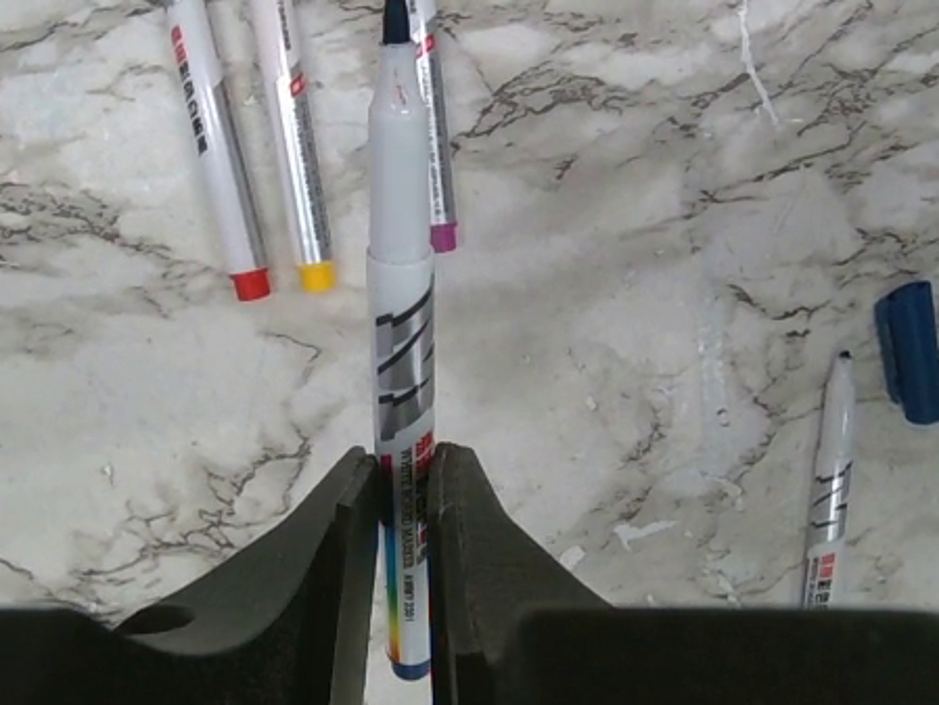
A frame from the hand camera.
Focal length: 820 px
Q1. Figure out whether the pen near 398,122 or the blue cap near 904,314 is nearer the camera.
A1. The pen

